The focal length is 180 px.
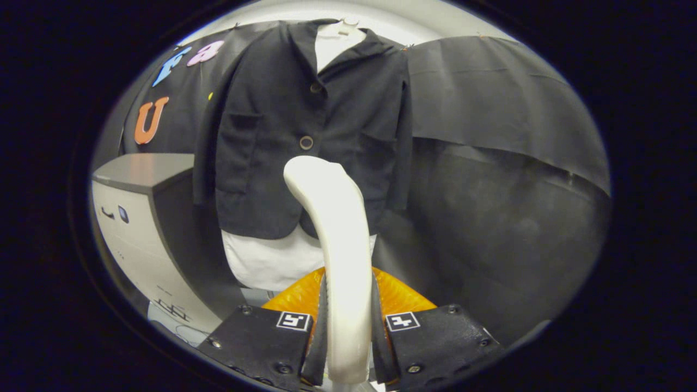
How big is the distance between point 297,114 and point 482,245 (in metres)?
0.499

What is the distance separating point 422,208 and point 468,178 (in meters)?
0.181

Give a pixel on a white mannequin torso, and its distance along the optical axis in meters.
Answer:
(266, 262), 0.216 meters

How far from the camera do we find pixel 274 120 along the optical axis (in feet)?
0.577

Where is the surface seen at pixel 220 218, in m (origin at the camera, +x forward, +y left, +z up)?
(0.184, 0.179, -0.030)

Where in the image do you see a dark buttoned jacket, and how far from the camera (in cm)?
(304,136), 19.8 cm

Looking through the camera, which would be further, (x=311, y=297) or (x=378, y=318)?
(x=311, y=297)

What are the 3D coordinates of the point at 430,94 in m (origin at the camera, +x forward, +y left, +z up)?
(0.443, -0.258, 0.403)

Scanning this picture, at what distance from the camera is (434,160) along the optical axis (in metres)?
0.473

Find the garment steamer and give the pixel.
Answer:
(337,228)

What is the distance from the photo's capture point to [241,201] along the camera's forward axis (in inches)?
7.50

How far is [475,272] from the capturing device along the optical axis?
0.339 meters

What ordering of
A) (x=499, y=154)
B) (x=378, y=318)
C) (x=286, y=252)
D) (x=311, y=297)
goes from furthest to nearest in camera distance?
1. (x=499, y=154)
2. (x=286, y=252)
3. (x=311, y=297)
4. (x=378, y=318)

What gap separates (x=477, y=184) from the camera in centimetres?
36.7

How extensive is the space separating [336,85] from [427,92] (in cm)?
44.9

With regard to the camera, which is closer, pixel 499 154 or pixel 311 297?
pixel 311 297

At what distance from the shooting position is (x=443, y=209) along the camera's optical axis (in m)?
0.459

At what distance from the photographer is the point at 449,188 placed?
0.443m

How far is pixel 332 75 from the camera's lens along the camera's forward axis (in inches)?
7.08

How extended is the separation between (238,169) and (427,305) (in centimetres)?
23.9
